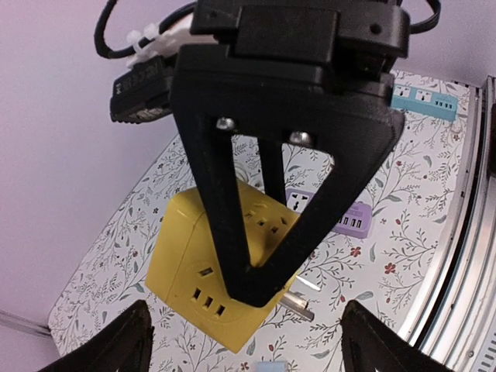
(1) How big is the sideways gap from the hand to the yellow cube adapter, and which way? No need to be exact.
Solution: Left by 3 cm
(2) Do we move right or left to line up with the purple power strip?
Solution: Right
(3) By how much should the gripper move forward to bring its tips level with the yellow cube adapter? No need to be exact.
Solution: Approximately 2 cm
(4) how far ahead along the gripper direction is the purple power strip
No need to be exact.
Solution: Approximately 26 cm
